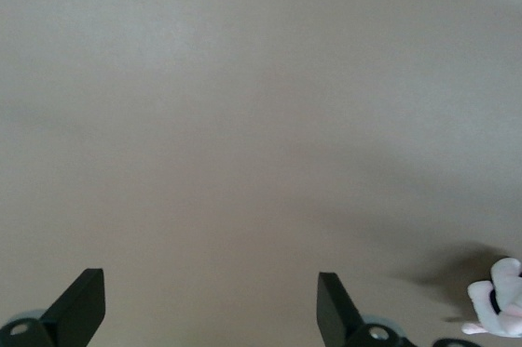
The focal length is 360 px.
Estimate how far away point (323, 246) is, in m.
0.603
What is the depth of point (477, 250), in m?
0.582
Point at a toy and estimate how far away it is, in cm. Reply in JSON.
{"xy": [501, 299], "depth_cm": 54.2}
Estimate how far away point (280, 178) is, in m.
0.589
